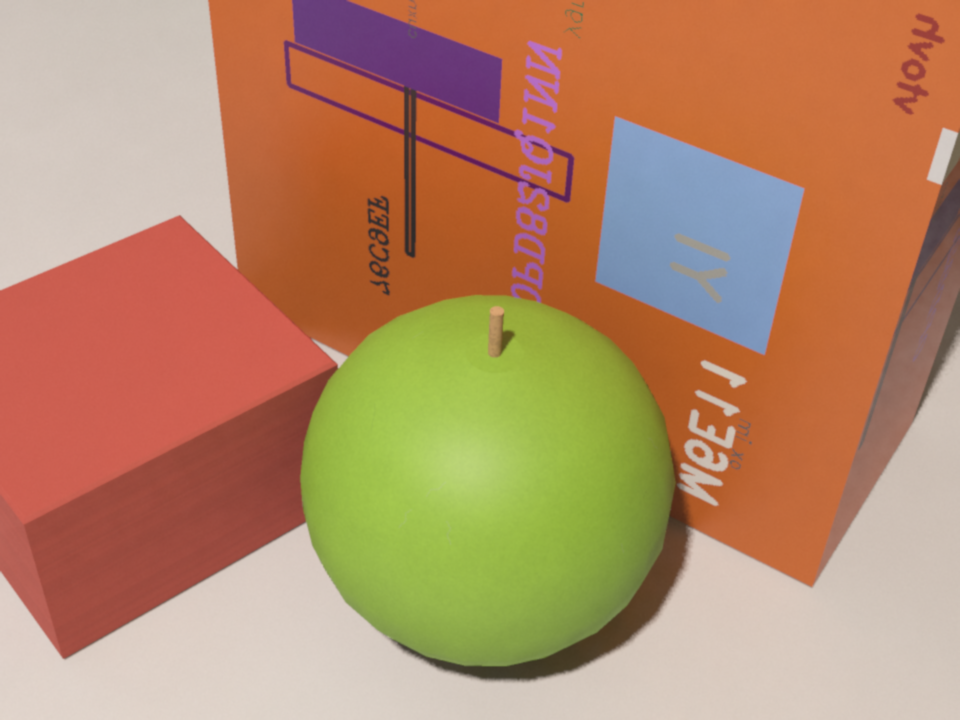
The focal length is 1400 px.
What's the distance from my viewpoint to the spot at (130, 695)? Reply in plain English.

About 27.8 centimetres.

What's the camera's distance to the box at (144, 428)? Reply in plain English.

I'd say 27.1 centimetres.

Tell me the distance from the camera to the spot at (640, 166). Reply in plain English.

Maybe 26.3 centimetres.

